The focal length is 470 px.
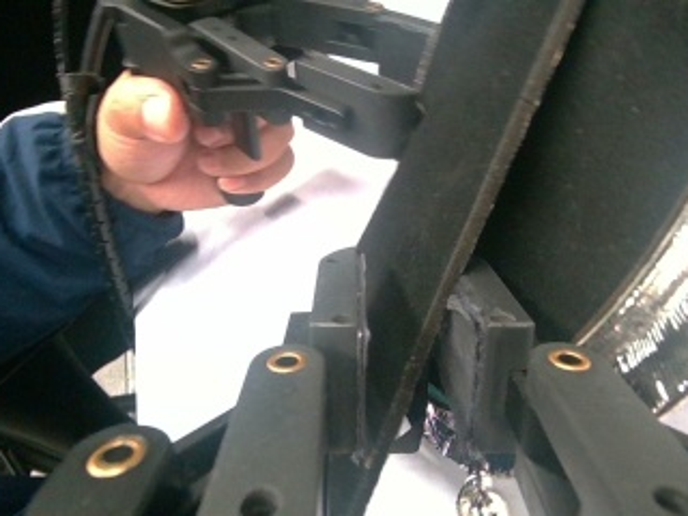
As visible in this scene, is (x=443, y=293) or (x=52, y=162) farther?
(x=52, y=162)

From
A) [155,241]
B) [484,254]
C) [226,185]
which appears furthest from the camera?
[155,241]

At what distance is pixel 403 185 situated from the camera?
0.354ft

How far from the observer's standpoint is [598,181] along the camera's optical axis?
80mm

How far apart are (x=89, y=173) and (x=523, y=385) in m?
0.232

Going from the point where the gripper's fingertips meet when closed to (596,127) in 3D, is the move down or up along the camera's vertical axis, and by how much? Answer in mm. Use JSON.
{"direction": "up", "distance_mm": 29}

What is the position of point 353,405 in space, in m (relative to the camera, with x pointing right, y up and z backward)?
(0.002, -0.024, -0.076)

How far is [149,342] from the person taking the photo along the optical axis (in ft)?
0.856

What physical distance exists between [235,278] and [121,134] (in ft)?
0.295

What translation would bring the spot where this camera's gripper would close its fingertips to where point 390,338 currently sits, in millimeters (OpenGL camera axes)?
(-3, -10, 18)

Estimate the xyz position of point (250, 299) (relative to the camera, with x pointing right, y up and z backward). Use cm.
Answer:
(-4.6, -2.1, -23.5)

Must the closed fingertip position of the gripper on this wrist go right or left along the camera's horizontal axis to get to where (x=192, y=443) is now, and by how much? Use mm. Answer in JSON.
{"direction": "left", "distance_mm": 32}

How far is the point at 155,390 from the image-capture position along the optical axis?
0.752 feet

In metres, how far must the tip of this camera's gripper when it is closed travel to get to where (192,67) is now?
0.104

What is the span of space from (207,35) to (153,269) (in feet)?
0.612

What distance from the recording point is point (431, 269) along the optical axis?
0.087m

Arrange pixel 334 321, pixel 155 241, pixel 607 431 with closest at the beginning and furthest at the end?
pixel 607 431, pixel 334 321, pixel 155 241

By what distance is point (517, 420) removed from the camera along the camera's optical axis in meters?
0.071

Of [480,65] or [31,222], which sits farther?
[31,222]

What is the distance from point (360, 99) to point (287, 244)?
119 millimetres

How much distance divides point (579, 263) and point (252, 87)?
0.387ft

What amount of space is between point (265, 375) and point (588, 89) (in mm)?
71

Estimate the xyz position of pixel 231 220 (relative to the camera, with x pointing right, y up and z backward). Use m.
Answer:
(-0.072, 0.024, -0.304)

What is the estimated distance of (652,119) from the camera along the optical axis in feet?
0.248

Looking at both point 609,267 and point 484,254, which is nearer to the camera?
point 609,267

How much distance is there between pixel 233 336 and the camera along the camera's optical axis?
0.223 metres

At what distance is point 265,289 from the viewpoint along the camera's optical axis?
23.3 cm
